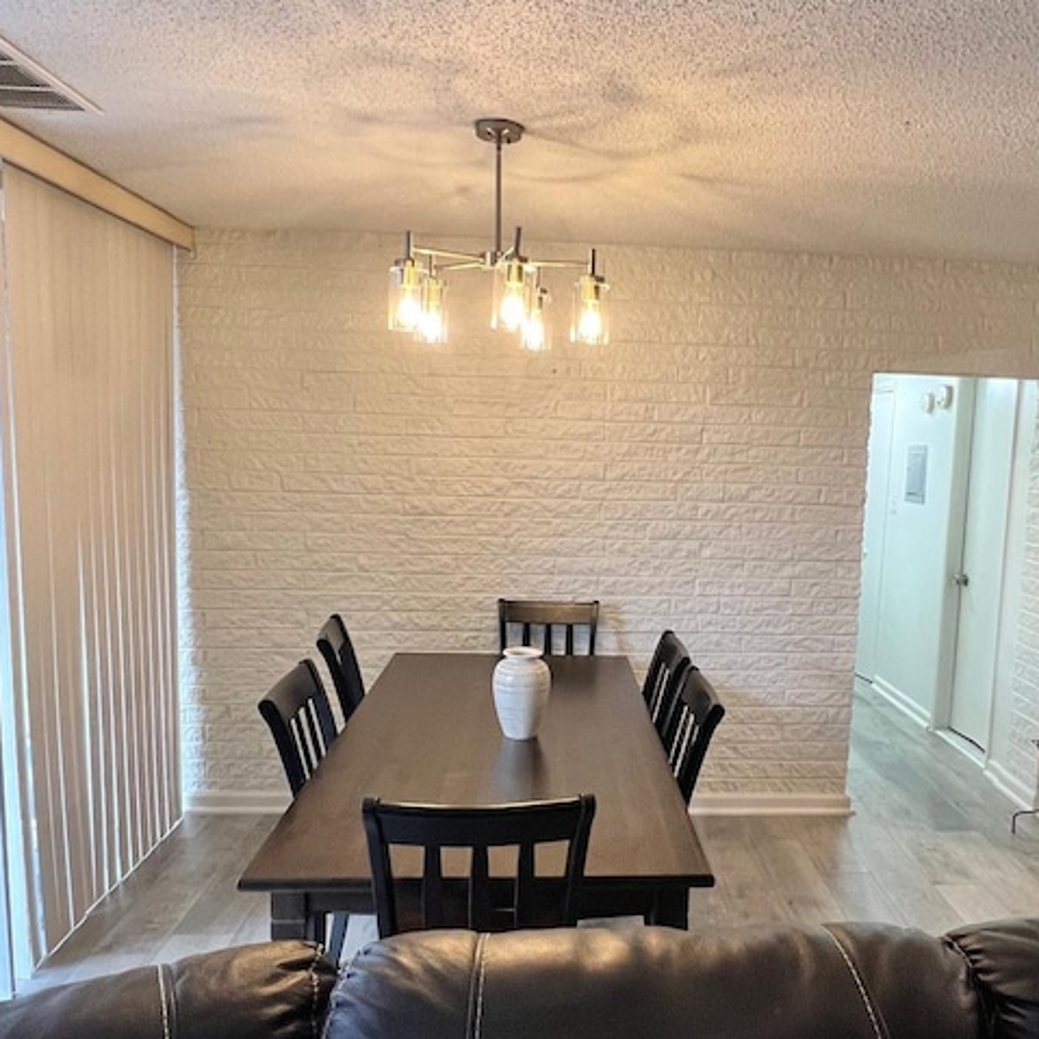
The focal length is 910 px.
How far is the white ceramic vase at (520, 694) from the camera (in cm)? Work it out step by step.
Edges: (520, 647), (520, 742)
Real size ~ 25.6 cm
Apparent size = 742 - 647 = 95 px
Depth = focal length * real size / apparent size = 910 * 25.6 / 95 = 245.2 cm
